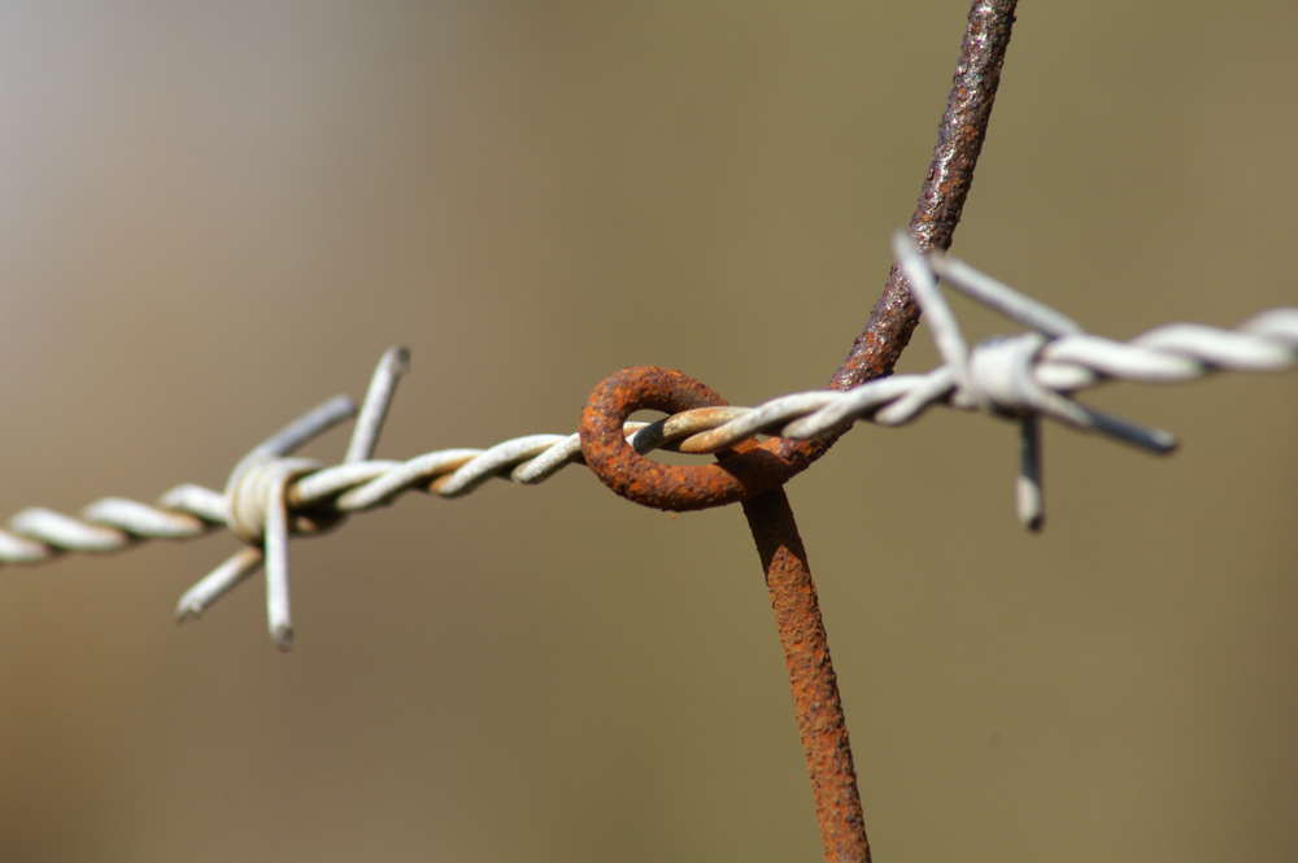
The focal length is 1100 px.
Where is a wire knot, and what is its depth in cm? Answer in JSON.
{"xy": [273, 495], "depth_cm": 11.4}
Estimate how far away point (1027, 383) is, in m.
0.070
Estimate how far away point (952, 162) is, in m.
0.097
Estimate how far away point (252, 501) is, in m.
0.117
